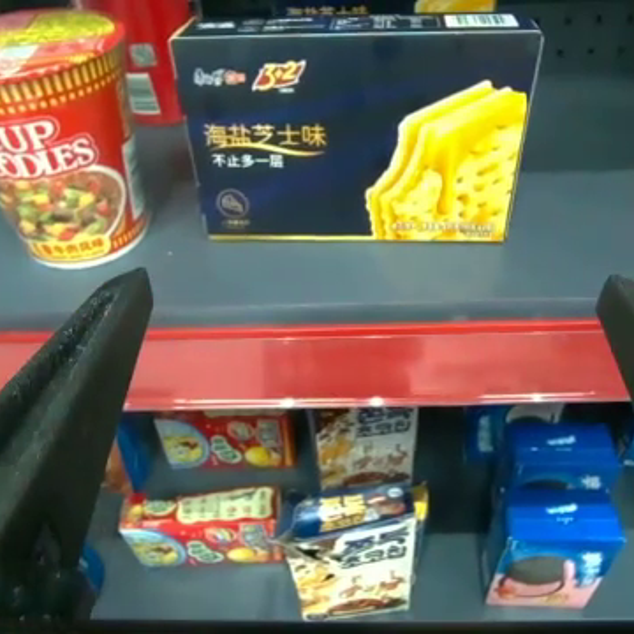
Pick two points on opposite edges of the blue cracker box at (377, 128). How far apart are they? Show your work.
True span ≈ 15.6 cm
Edge pixels: (187, 128), (527, 128)
Apparent span = 527 - 187 = 340 px
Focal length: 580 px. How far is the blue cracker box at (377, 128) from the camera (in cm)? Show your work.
Depth = focal length · true span / apparent span = 580 · 15.6 / 340 = 26.6 cm
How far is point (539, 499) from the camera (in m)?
0.502
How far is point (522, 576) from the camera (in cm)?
51.8
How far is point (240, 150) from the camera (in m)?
0.274
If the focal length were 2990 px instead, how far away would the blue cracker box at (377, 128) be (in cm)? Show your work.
Depth = focal length · true span / apparent span = 2990 · 15.6 / 340 = 137.2 cm
